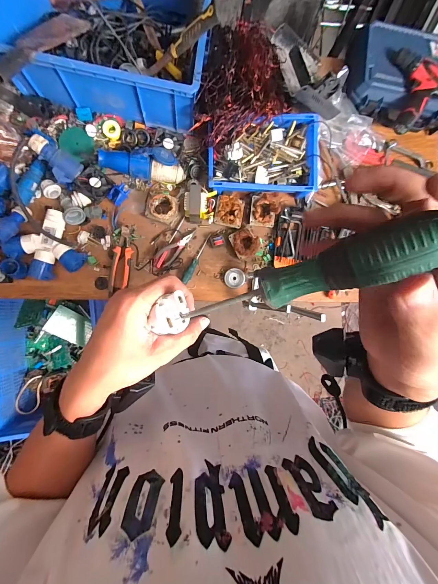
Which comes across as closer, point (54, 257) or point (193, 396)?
point (193, 396)

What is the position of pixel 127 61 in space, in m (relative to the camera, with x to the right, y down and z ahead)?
(-0.253, -0.641, 0.732)

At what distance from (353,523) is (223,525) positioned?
9.9 cm

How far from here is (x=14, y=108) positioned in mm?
740

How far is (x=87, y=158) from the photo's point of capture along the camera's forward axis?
2.407 feet

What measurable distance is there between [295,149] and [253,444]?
2.548ft

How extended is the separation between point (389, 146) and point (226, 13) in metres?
0.818

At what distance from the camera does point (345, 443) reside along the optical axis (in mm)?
311

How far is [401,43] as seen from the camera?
76.9 cm

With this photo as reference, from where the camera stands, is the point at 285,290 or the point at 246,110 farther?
the point at 246,110

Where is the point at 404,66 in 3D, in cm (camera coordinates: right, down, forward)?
(53.8, -65.3, 76.2)

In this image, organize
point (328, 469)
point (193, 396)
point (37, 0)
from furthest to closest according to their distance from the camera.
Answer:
point (37, 0) → point (193, 396) → point (328, 469)

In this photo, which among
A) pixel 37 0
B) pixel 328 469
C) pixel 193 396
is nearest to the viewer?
pixel 328 469

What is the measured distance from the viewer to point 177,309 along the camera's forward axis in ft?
0.765

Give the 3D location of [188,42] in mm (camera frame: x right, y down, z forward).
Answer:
(-72, -596, 630)

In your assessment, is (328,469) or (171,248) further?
(171,248)

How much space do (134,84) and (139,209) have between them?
304 mm

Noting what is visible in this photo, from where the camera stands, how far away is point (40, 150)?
2.187 ft

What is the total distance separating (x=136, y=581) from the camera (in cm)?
16.7

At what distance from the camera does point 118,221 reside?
2.538ft

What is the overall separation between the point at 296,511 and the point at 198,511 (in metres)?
0.074

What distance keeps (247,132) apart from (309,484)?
2.643ft

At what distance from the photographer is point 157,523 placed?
196mm
